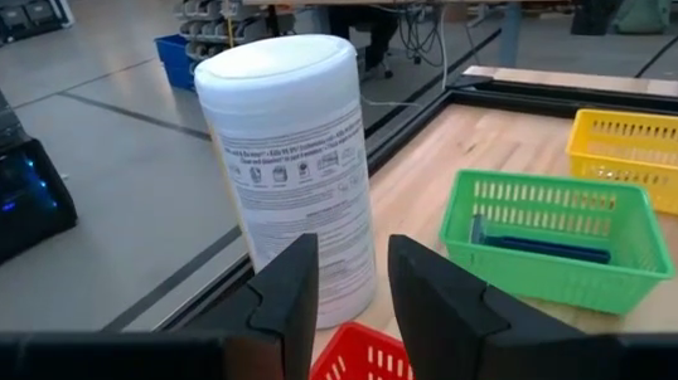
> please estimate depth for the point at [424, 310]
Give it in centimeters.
around 8 cm
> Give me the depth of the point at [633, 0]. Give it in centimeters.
around 329 cm
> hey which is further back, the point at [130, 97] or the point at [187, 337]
the point at [130, 97]
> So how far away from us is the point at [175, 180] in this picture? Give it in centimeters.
around 233 cm
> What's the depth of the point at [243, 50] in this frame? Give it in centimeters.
around 28 cm
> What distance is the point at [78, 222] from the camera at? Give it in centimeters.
around 209 cm
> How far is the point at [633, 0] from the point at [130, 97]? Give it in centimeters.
around 429 cm
